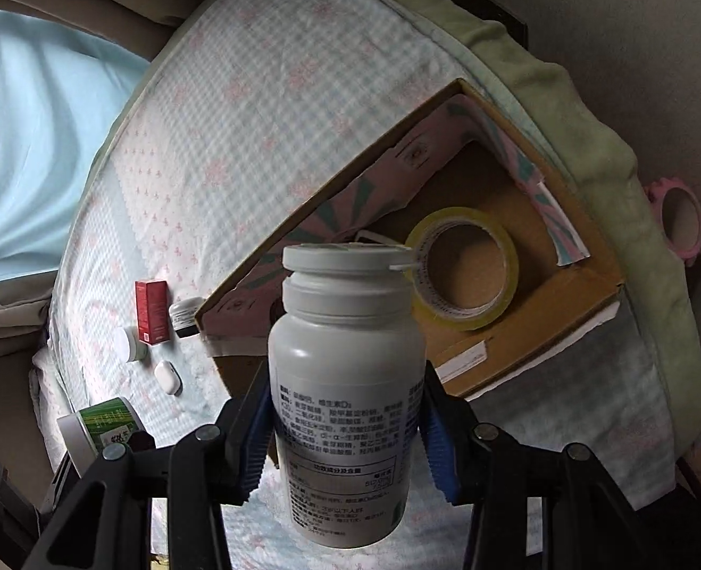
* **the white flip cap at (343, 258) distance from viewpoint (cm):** 8.0
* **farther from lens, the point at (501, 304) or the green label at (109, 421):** point at (501, 304)
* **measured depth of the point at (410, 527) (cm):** 30.9
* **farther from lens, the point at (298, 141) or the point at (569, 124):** point at (298, 141)
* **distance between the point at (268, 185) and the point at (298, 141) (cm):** 6.3
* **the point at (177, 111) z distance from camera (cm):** 44.6
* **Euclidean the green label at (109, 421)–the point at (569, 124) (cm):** 43.2
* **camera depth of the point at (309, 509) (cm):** 9.0
